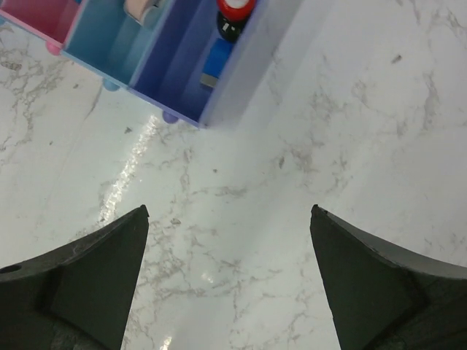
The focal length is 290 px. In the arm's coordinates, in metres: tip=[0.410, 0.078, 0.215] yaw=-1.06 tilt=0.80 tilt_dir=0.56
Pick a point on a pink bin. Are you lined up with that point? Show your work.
Pink bin: pixel (47, 18)
Spot straight below the gripper: (238, 181)
Offset right in the picture ~ -0.218 m
Offset up in the picture ~ 0.191 m
Picture right, in the arm's axes = (cos(yaw), sin(yaw)) = (cos(-1.06), sin(-1.06)) = (0.489, -0.872)
Picture up, in the arm's axes = (-sin(yaw), cos(yaw)) = (0.872, 0.489)
Move = offset right * picture right + offset up * picture up = -0.218 * (0.489, -0.872) + 0.191 * (0.872, 0.489) = (0.060, 0.283) m
New position = tip + move = (0.410, 0.078) + (0.060, 0.283) = (0.470, 0.361) m
Distance to move = sqrt(0.060**2 + 0.283**2) = 0.289 m
Lined up (within 0.02 m)? 0.289 >= 0.02, so no
